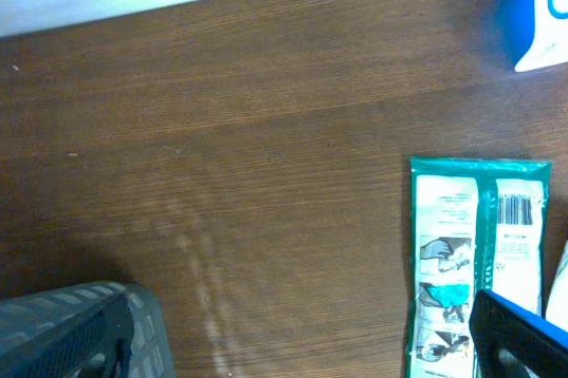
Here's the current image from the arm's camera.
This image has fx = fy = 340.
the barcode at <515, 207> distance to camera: 34.5 centimetres
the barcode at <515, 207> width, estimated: 3.4 centimetres
